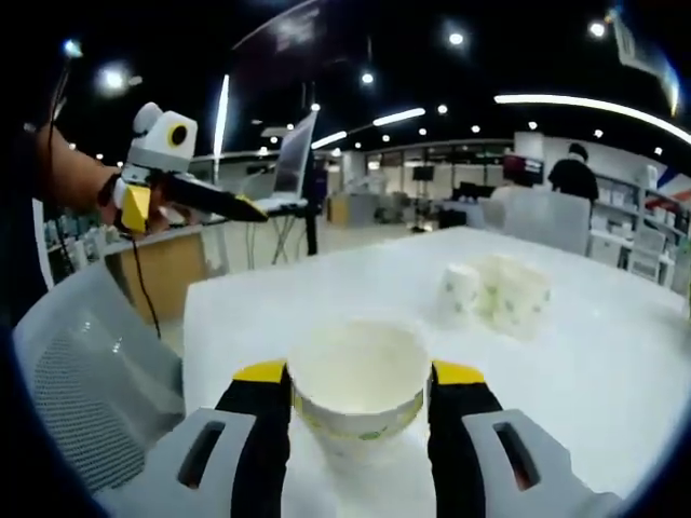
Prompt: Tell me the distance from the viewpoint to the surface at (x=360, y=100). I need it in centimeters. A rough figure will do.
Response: 364 centimeters.

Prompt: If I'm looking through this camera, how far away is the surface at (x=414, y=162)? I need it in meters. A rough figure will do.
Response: 5.53 meters.

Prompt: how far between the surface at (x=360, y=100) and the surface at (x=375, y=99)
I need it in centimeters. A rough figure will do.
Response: 29 centimeters.

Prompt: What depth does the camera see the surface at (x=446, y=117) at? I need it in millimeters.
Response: 4135 millimeters.

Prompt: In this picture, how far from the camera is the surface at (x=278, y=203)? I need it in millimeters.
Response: 578 millimeters.

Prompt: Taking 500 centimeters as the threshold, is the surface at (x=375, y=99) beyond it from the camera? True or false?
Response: False.

